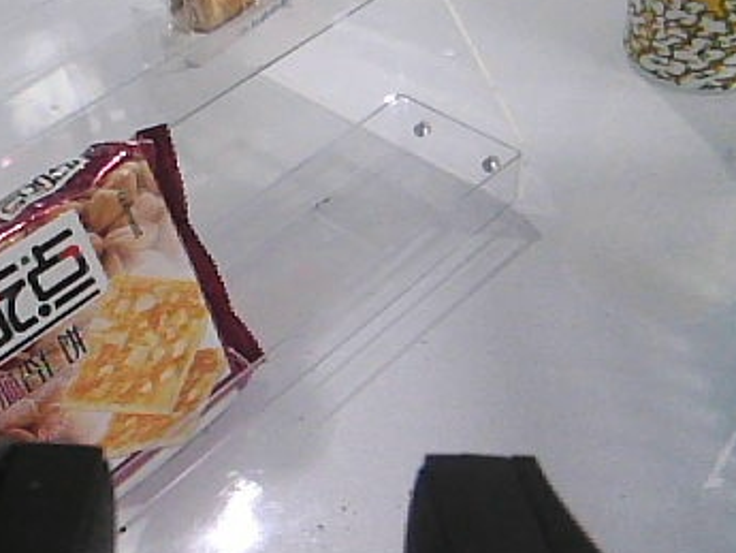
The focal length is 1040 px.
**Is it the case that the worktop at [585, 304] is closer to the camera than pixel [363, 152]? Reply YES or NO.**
YES

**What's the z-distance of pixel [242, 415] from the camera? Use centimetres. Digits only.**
44.6

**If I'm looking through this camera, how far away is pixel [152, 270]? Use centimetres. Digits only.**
38.6

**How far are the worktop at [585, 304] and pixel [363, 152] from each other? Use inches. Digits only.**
6.0

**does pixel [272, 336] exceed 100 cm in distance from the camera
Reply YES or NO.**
NO

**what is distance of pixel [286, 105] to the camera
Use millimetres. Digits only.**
600

